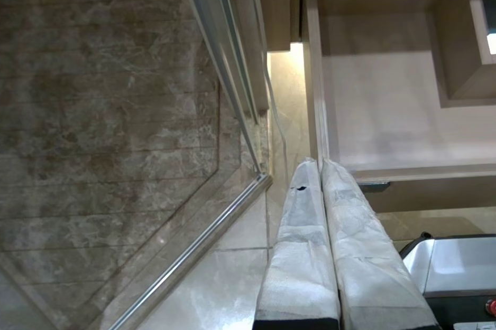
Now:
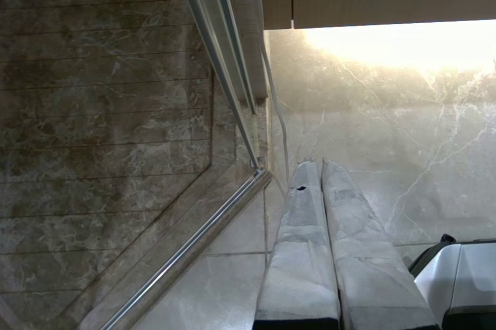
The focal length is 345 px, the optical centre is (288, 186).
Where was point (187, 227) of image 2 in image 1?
[198, 226]
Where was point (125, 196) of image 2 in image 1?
[142, 197]
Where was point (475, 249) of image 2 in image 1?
[446, 243]
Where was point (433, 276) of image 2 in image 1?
[411, 266]
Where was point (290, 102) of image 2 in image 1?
[289, 112]
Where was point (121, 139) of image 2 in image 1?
[137, 147]
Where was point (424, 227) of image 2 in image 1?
[409, 225]
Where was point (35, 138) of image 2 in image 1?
[59, 145]
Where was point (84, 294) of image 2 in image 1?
[107, 284]
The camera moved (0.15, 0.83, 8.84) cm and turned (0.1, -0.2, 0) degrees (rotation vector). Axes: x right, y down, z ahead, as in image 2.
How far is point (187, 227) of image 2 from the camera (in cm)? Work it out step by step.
Same point in image 1: (198, 226)
Lens distortion: small
With the camera's turn undone = (198, 226) rotated by (-0.1, 0.2, 0) degrees = (199, 227)
Parallax in x = 199 - 187 = 12 px
Pixels from centre = 199 - 288 = -89 px
Depth = (focal length × move right - pixels from centre × move ahead) / parallax = (345 × 0.15 - (-89) × 8.84) / 12 = (51.75 - (-786.76)) / 12 = 838.51 / 12 = 69.9 cm
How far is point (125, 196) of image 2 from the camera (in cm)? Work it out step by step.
Same point in image 1: (142, 197)
Lens distortion: small
With the camera's turn undone = (142, 197) rotated by (-0.1, 0.2, 0) degrees = (143, 198)
Parallax in x = 143 - 125 = 18 px
Pixels from centre = 143 - 288 = -145 px
Depth = (focal length × move right - pixels from centre × move ahead) / parallax = (345 × 0.15 - (-145) × 8.84) / 18 = (51.75 - (-1281.8)) / 18 = 1333.55 / 18 = 74.1 cm
